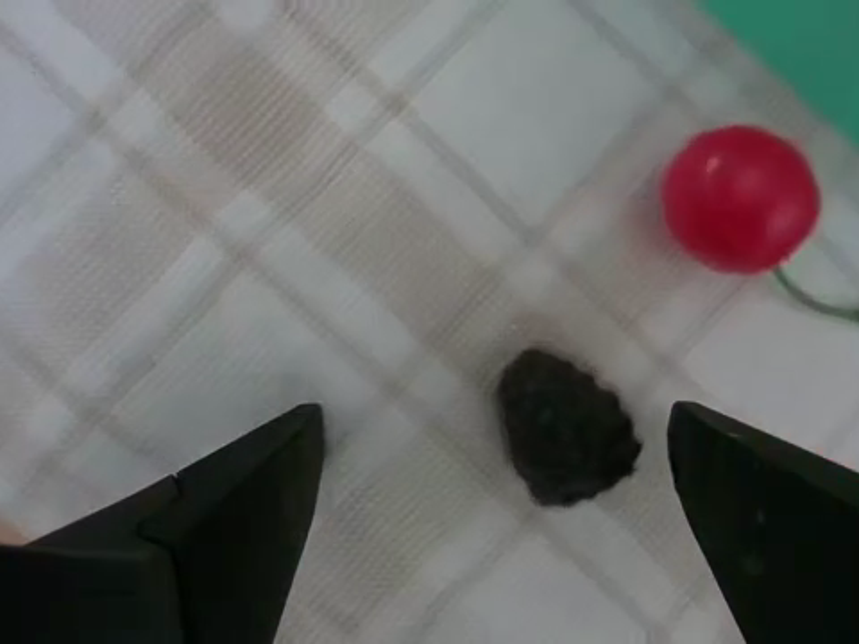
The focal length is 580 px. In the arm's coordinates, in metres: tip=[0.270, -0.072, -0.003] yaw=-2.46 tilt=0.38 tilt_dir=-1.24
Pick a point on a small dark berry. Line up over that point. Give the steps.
Small dark berry: at (568, 426)
Spot straight below the gripper: (481, 429)
Error right in the image ≈ 0.012 m
Error up in the image ≈ 0.002 m
Image right, in the arm's axes = (cos(yaw), sin(yaw)) = (cos(-2.46), sin(-2.46)) = (-0.777, -0.630)
Image up, in the arm's axes = (-sin(yaw), cos(yaw)) = (0.630, -0.777)
Move = error right × image right + error up × image up = 0.012 × (-0.777, -0.630) + 0.002 × (0.630, -0.777) = (-0.008, -0.009) m
New position = tip + move = (0.270, -0.072) + (-0.008, -0.009) = (0.262, -0.081) m
Length of the move = √((-0.008)² + (-0.009)²) = 0.012 m
Already lined up (within 0.02 m)? 0.012 < 0.02, so yes
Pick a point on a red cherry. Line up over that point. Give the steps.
Red cherry: at (743, 197)
Spot straight below the gripper: (481, 429)
Error right in the image ≈ 0.039 m
Error up in the image ≈ 0.040 m
Image right, in the arm's axes = (cos(yaw), sin(yaw)) = (cos(-2.46), sin(-2.46)) = (-0.777, -0.630)
Image up, in the arm's axes = (-sin(yaw), cos(yaw)) = (0.630, -0.777)
Move = error right × image right + error up × image up = 0.039 × (-0.777, -0.630) + 0.040 × (0.630, -0.777) = (-0.005, -0.056) m
New position = tip + move = (0.270, -0.072) + (-0.005, -0.056) = (0.265, -0.128) m
Length of the move = √((-0.005)² + (-0.056)²) = 0.056 m
Already lined up (within 0.02 m)? 0.056 ≥ 0.02, so no
